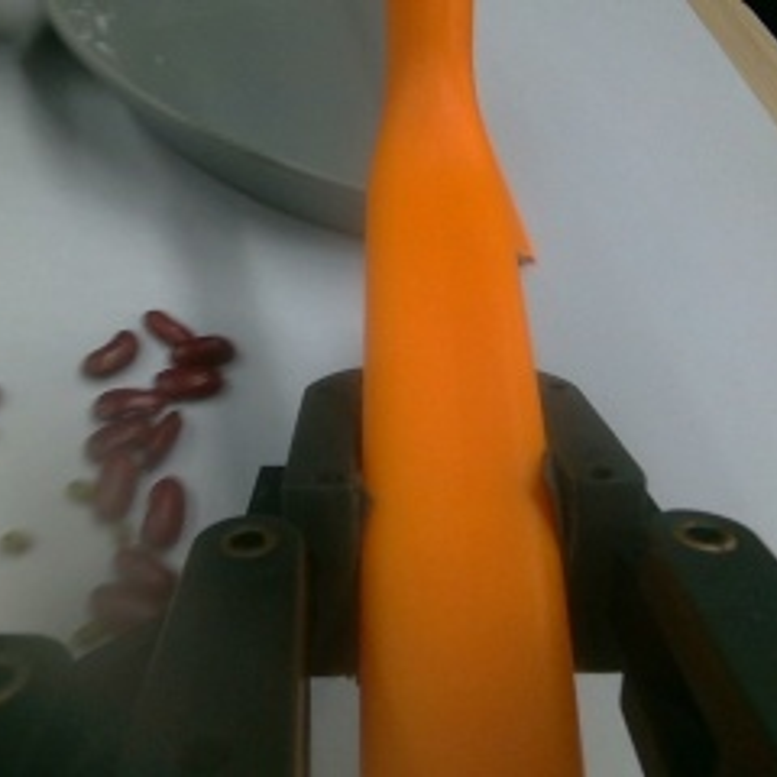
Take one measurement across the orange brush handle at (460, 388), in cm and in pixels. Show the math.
Actual size ≈ 2.1 cm
Edges: (365, 392), (537, 386)
Size in pixels = sqrt((537 - 365)^2 + (392 - 386)^2) = 172 px
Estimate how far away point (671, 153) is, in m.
0.29
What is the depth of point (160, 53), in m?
0.24
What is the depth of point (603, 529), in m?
0.08
